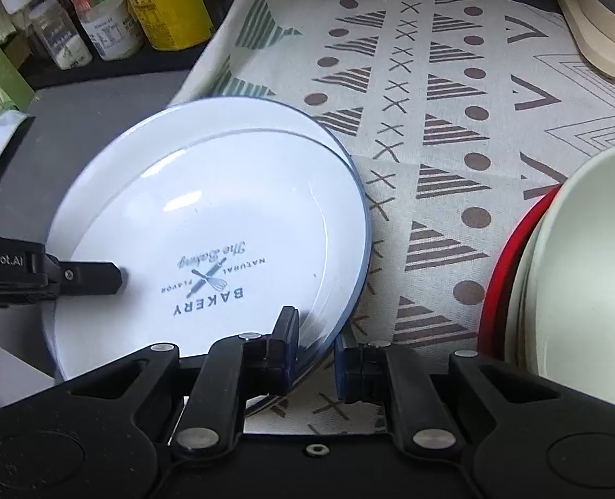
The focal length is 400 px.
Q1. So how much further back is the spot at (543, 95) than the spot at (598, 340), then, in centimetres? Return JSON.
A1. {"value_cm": 10.0}

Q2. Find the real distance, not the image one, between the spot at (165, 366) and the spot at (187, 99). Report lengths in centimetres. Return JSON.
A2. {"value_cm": 25.9}

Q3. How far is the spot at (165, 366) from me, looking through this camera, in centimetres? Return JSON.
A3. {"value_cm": 8.0}

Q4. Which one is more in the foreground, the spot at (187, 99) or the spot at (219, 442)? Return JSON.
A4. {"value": "spot at (219, 442)"}

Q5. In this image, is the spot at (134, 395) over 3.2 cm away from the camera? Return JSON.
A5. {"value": true}

